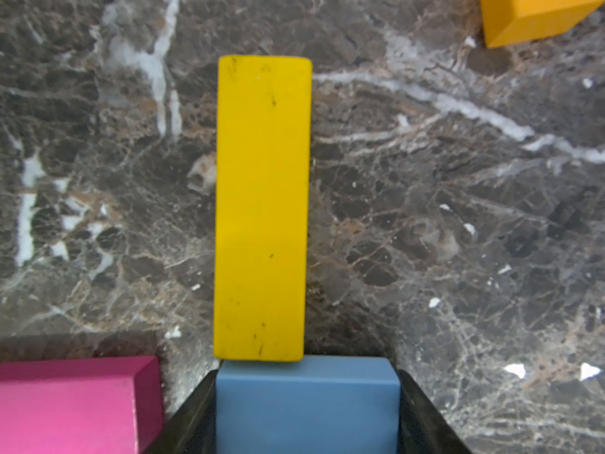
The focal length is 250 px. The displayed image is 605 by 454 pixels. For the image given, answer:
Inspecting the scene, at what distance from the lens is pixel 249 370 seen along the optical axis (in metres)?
0.09

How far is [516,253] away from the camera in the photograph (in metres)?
0.10

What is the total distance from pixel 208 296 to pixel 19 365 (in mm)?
74

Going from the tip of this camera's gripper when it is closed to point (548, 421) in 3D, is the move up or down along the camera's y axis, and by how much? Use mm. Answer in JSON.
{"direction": "down", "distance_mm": 18}

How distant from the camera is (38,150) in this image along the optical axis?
9.7cm

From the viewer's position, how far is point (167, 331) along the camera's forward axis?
0.10m

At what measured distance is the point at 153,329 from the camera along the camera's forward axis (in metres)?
0.10

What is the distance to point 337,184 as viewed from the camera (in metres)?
0.10

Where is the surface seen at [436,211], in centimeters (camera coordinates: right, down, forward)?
(5.1, -0.5, 9.6)

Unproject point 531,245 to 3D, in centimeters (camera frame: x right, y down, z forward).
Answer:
(8.7, 0.7, 9.6)

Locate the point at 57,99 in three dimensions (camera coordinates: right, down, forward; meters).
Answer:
(-0.091, -0.044, 0.097)

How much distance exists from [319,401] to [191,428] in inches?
1.50

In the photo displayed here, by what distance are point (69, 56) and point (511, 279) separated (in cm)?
18.4

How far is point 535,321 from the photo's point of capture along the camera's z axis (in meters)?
0.10

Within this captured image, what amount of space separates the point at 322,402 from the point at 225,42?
0.12 meters

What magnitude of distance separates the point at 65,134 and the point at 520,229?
175mm

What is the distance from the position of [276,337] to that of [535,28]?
132mm

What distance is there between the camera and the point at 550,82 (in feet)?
0.31

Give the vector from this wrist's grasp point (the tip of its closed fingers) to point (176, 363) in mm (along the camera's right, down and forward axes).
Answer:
(-50, -4, 4)

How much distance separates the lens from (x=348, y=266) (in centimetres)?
9.7

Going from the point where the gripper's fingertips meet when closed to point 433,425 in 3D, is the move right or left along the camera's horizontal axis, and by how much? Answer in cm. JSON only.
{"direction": "right", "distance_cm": 3.3}

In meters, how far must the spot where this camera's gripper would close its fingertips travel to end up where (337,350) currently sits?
0.01
